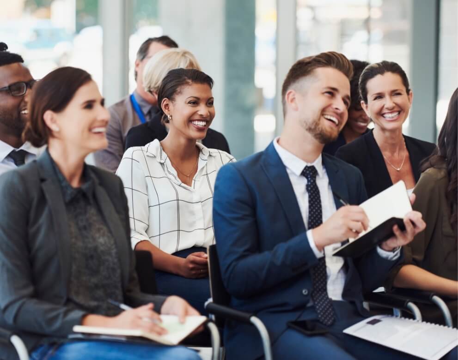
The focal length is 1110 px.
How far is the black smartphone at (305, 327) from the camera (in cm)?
378.0
